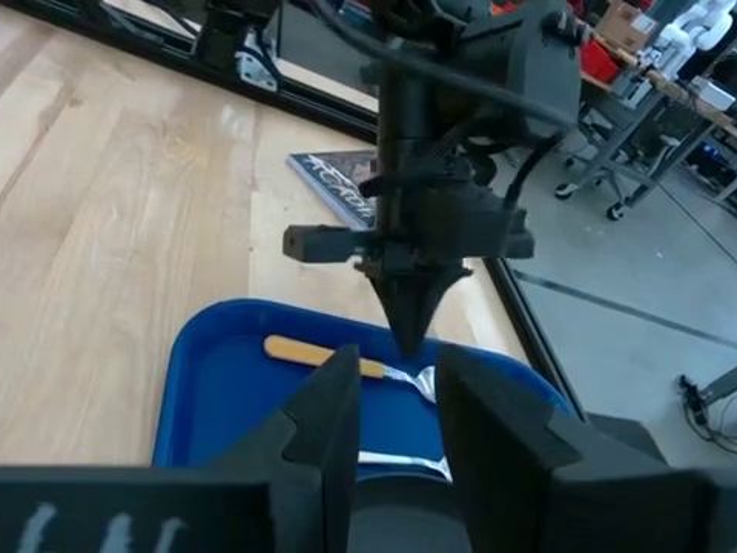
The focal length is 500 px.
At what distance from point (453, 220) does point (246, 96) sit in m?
0.455

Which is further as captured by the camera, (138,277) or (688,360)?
(688,360)

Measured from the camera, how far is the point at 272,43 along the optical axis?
2.130 ft

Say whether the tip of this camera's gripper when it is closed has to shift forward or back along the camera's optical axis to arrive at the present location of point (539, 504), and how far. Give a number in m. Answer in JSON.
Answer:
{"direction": "back", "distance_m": 0.049}

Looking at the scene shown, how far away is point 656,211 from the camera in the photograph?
15.006 feet

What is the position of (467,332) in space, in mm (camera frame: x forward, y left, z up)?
(505, -99, -57)

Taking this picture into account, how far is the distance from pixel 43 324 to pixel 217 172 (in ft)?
0.804

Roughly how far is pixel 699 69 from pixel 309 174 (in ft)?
12.054

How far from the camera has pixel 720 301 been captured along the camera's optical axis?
3.608 metres

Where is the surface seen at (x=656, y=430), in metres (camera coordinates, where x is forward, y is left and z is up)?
(2.100, -1.198, -0.644)

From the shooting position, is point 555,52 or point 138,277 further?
point 138,277

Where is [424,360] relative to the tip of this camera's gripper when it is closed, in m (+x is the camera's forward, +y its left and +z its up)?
(0.323, -0.042, -0.054)

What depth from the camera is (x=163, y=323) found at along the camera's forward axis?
1.120 ft

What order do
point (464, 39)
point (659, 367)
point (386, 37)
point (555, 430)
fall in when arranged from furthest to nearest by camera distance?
point (659, 367) → point (386, 37) → point (464, 39) → point (555, 430)

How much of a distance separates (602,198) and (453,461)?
175.54 inches

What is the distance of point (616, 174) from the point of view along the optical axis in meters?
4.074

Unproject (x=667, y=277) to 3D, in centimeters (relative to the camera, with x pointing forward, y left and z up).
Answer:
(345.9, -203.9, -0.6)

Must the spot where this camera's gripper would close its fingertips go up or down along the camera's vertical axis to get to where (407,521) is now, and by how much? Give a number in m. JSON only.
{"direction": "down", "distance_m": 0.134}

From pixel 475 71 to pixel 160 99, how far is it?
0.403 m

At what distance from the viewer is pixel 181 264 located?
388 millimetres

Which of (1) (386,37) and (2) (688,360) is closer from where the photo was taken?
(1) (386,37)

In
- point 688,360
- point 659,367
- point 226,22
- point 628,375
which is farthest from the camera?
point 688,360

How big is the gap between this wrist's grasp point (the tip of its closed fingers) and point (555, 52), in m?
0.233

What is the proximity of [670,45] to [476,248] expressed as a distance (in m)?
3.600

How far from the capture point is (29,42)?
49.9 cm

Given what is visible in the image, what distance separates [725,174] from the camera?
5198 mm

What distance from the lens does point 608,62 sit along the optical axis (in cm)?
345.2
